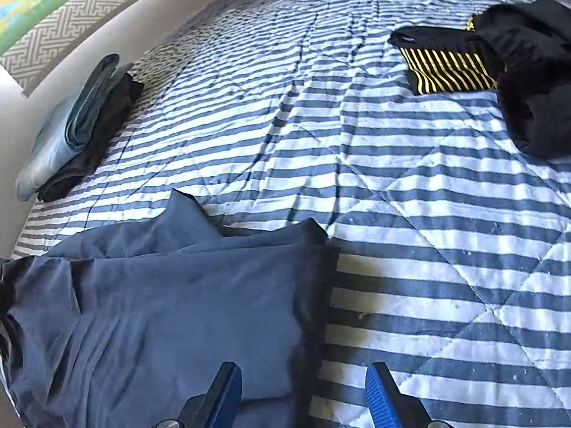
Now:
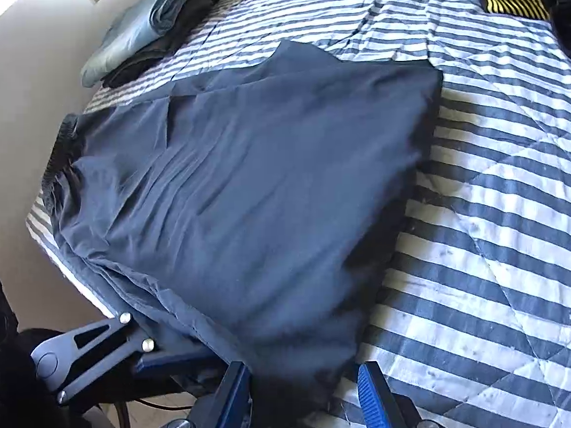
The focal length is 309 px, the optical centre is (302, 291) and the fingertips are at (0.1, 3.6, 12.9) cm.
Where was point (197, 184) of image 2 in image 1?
[106, 373]
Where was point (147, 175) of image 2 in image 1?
[69, 344]
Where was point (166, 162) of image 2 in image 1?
[84, 332]
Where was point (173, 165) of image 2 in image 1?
[89, 338]
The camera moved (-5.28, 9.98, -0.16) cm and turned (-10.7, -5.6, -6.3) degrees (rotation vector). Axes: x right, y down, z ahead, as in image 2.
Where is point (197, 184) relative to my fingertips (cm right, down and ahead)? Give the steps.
Match in image 1: (106, 373)
Lens distortion: too large to triangulate
Depth: about 22.3 cm
Right of the camera: about -8.3 cm
Down from the camera: about -8.5 cm
From the fingertips = (right, down, depth) - fingertips = (-8.3, -8.5, 22.3) - (0.1, 3.6, 12.9) = (-8.4, -12.1, 9.4) cm
If I closed now, would that point be between the fingertips? no
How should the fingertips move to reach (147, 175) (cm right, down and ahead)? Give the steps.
Match in image 1: (69, 344)
Lens distortion: too large to triangulate
Depth: about 25.3 cm
Right of the camera: about -14.8 cm
Down from the camera: about -11.1 cm
From the fingertips = (right, down, depth) - fingertips = (-14.8, -11.1, 25.3) - (0.1, 3.6, 12.9) = (-14.9, -14.7, 12.4) cm
If I closed now, would that point be between the fingertips? no
